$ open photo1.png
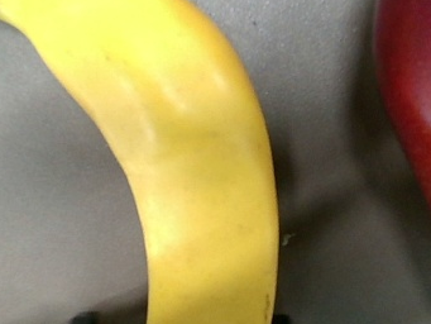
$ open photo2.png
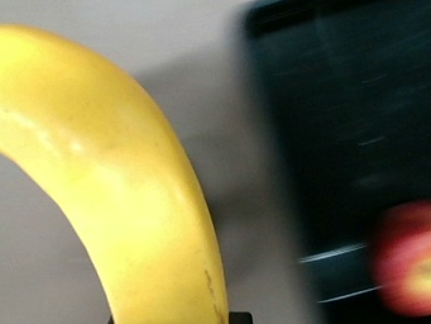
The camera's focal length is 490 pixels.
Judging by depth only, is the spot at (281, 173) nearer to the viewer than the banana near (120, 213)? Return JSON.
{"result": false}
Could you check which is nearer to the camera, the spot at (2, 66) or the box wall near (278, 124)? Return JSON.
{"result": "spot at (2, 66)"}
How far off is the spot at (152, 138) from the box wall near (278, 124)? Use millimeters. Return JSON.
{"result_mm": 233}
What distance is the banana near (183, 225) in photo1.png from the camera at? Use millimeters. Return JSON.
{"result_mm": 111}
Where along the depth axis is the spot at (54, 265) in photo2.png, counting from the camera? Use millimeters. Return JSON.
{"result_mm": 380}
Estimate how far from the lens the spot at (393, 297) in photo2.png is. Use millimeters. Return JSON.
{"result_mm": 323}
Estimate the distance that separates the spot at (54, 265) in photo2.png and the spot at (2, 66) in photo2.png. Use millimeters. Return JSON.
{"result_mm": 287}
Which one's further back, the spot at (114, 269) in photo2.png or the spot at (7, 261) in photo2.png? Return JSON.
{"result": "spot at (7, 261) in photo2.png"}
